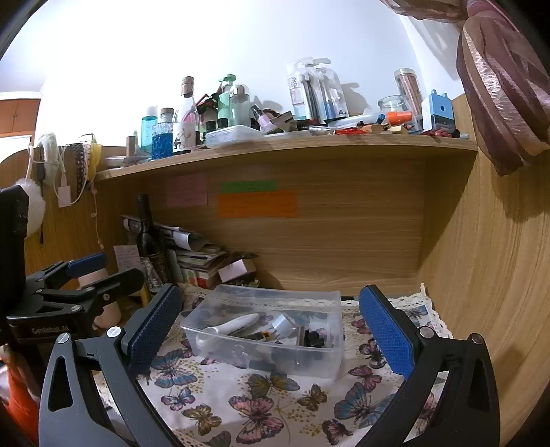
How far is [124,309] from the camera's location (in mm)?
453

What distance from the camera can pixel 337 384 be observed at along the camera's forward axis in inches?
9.65

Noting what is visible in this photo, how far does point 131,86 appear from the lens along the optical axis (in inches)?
21.81

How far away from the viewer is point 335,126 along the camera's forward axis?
0.976ft

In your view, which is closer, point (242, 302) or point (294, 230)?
point (242, 302)

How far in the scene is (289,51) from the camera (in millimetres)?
419

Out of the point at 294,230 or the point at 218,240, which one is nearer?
the point at 294,230

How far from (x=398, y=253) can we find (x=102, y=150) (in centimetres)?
79.4

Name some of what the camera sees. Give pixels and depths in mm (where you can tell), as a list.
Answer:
- clear plastic box (275, 359)
- dark wine bottle (148, 237): 416 mm
- white cap (284, 325): 360 mm
- butterfly cloth (261, 402): 227 mm
- wooden shelf (309, 146): 259 mm

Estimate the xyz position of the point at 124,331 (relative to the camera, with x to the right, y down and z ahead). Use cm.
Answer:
(-6.1, 4.4, 6.6)

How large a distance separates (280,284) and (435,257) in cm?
39.8

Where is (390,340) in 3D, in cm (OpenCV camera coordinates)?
(5.2, 4.9, 7.1)

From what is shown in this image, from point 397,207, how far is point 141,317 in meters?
0.514

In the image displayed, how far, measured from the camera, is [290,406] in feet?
0.711

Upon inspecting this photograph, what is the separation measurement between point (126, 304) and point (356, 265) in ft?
2.083

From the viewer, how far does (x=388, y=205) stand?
43.9 cm

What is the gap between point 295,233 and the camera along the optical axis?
0.516m

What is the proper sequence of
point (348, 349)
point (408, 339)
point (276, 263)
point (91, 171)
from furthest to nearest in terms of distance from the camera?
point (276, 263) → point (91, 171) → point (348, 349) → point (408, 339)
